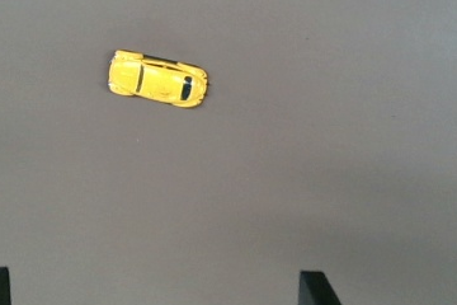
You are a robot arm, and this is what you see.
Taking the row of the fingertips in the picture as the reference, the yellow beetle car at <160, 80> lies above it.
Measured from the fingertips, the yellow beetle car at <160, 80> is 35.7 centimetres away.
